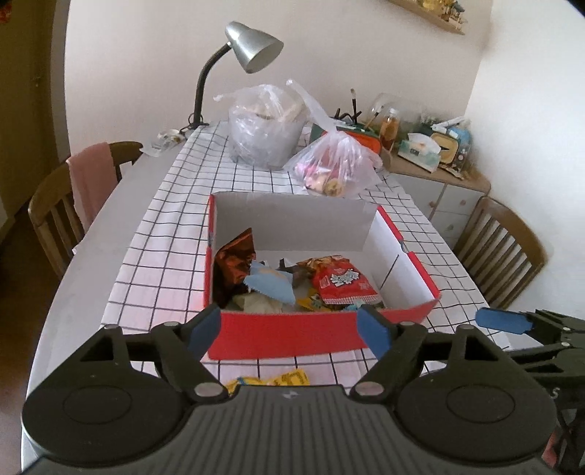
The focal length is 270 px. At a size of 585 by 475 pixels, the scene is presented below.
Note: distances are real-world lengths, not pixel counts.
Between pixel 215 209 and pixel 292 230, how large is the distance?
0.130m

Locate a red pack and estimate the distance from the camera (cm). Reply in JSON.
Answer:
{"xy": [344, 283], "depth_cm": 37.2}

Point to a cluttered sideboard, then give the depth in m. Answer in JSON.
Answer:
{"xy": [439, 175], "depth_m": 0.944}

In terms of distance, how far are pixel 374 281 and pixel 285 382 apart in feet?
0.797

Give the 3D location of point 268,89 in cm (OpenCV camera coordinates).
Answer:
(-5.5, -40.7, 64.4)

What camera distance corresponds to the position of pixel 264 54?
618mm

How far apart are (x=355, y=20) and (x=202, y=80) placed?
0.626 m

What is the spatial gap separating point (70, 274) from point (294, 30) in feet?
3.294

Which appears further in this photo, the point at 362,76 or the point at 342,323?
the point at 362,76

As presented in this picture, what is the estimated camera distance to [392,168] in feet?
2.869

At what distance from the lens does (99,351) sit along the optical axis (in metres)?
0.071

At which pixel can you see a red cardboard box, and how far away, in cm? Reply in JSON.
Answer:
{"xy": [285, 338], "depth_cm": 27.5}

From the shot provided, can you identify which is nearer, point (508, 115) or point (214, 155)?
point (214, 155)

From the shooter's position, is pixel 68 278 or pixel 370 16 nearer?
pixel 68 278

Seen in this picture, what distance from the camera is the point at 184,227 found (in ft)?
1.543

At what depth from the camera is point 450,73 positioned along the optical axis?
92.8 centimetres

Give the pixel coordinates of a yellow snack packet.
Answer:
[278, 381]

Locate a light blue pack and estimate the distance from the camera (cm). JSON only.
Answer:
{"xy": [272, 283], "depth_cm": 30.0}

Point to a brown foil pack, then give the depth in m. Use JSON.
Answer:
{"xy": [236, 261], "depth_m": 0.346}

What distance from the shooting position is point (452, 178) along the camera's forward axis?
96.1 centimetres

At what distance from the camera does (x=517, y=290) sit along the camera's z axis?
0.772m

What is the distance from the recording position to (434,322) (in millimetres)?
395

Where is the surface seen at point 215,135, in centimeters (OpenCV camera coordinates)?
(-23.5, -34.3, 80.2)
